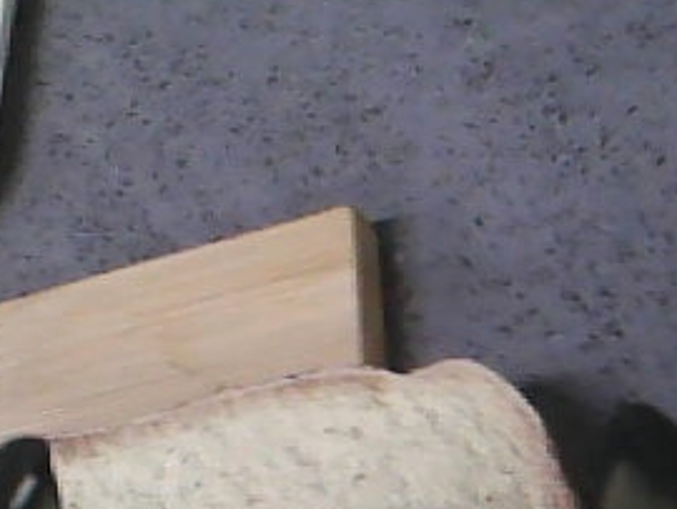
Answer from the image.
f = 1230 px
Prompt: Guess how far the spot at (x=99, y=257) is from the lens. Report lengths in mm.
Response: About 369 millimeters from the camera.

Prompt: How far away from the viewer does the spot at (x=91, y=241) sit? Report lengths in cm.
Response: 37.4 centimeters or so.

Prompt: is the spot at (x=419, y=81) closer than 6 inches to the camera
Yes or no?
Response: No.

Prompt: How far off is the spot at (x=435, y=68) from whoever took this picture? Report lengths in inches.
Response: About 14.1 inches from the camera.

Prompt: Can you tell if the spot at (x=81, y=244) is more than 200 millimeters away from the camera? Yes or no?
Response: Yes.

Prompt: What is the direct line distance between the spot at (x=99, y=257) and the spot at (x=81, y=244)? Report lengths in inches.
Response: 0.4 inches or so.

